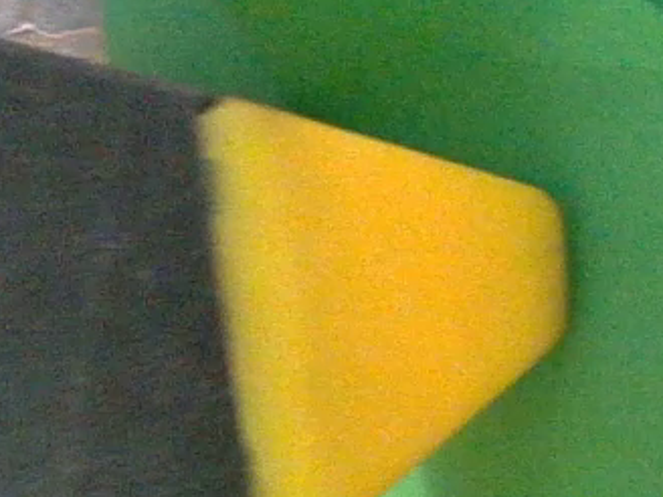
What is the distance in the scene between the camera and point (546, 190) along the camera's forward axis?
0.08m

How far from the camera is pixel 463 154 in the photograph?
0.09 metres

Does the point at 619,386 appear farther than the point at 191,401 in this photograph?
Yes

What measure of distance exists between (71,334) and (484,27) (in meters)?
0.06

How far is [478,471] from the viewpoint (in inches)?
3.87

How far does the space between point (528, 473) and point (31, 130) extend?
0.07 m

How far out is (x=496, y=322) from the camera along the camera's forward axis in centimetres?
7.1

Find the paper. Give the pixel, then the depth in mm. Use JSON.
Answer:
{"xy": [645, 116], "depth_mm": 78}

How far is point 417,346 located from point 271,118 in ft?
0.07

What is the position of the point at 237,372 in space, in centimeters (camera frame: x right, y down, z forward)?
(-0.7, 0.9, 5.6)

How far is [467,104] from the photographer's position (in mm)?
89

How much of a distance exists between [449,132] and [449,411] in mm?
37

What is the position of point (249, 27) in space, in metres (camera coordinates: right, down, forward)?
(-0.011, -0.030, 0.110)

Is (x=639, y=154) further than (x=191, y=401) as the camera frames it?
Yes

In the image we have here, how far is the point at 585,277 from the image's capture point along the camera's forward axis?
8.4cm

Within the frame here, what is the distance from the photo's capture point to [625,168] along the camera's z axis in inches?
3.13

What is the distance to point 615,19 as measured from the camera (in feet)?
0.26
